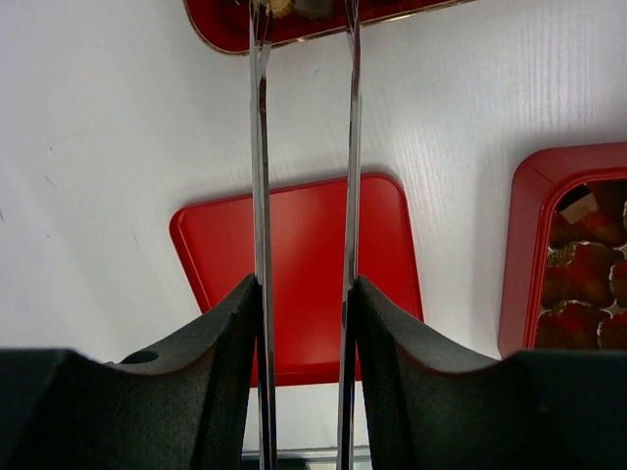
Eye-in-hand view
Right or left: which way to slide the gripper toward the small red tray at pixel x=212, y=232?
left

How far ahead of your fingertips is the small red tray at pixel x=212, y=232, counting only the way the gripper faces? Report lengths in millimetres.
121 mm

